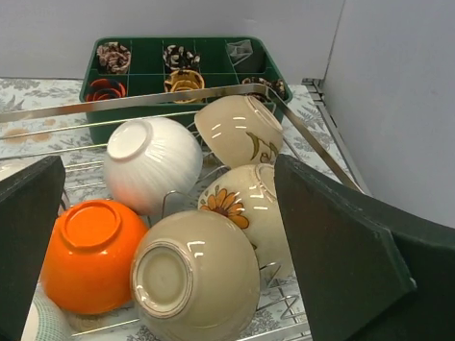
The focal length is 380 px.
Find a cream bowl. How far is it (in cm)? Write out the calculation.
Location: (195, 269)
Edges: (132, 276), (259, 276)
Apparent span = 259 - 132 = 127 px
True span ≈ 9.8 cm
Depth = focal length · true span / apparent span = 380 · 9.8 / 127 = 29.3 cm
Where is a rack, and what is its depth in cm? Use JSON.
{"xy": [85, 181], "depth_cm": 51.4}
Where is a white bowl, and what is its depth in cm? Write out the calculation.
Location: (153, 157)
Edges: (109, 190), (190, 132)
Apparent span = √((190 - 109)² + (190 - 132)²) = 100 px
True span ≈ 10.7 cm
Depth = focal length · true span / apparent span = 380 · 10.7 / 100 = 40.7 cm
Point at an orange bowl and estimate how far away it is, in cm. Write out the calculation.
Location: (97, 235)
Edges: (79, 313), (106, 201)
Apparent span = √((106 - 79)² + (313 - 201)²) = 115 px
True span ≈ 10.1 cm
Depth = focal length · true span / apparent span = 380 · 10.1 / 115 = 33.4 cm
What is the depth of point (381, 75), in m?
0.545
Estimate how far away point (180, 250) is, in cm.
28.0
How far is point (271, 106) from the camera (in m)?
0.530
